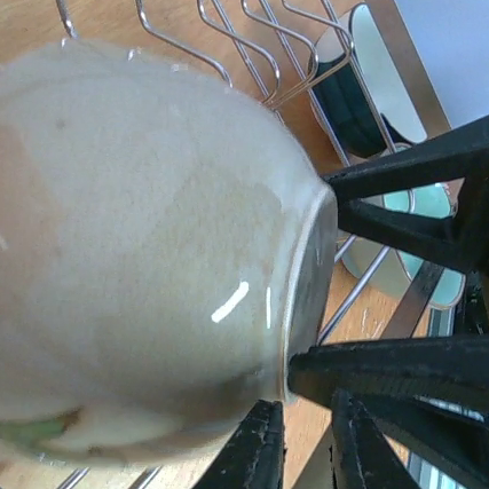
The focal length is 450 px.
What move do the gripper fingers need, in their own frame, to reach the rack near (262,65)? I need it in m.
Your fingertips get to the rack if you move the hand 0.034 metres left, 0.061 metres up and 0.279 metres forward.
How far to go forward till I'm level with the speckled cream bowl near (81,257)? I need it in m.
Moving straight along its axis, the tool tip reaches the level of the speckled cream bowl near (81,257) after 0.010 metres.
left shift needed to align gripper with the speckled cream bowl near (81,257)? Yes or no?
Yes.
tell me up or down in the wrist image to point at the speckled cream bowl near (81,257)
Judging by the wrist camera, the tool tip reaches alignment with the speckled cream bowl near (81,257) by moving up.
